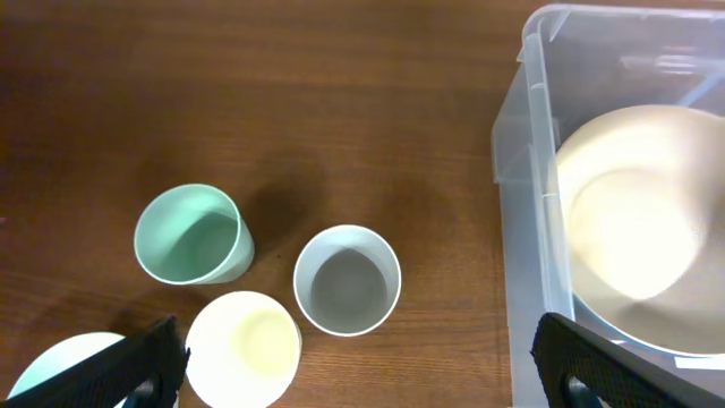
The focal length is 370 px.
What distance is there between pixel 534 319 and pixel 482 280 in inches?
2.92

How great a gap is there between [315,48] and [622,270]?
390mm

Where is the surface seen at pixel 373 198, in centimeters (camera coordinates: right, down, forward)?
(1.1, -0.6, 37.0)

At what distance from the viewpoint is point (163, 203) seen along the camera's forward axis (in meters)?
0.284

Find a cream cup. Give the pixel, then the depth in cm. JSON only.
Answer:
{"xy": [242, 347], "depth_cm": 31.5}

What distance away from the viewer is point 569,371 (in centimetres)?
8.1

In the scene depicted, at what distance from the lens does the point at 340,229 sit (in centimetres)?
27.3

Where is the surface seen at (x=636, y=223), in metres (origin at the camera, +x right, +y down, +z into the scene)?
(0.252, 0.017, 0.336)

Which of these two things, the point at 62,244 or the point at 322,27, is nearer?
the point at 62,244

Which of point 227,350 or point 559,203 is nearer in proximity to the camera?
point 559,203

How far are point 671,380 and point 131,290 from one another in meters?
0.392

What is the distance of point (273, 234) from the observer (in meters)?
0.359

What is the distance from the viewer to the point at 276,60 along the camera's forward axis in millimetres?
426

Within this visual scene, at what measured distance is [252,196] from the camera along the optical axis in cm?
37.2

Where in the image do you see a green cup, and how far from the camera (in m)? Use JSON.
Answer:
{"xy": [190, 236], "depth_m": 0.336}

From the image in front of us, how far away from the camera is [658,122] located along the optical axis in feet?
1.081

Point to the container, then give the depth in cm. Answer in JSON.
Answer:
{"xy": [523, 170], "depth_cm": 27.1}

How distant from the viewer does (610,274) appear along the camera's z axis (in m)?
0.320

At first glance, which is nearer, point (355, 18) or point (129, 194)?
point (129, 194)

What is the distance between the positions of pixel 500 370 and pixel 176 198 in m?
0.308

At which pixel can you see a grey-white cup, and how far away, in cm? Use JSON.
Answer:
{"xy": [347, 279], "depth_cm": 34.0}
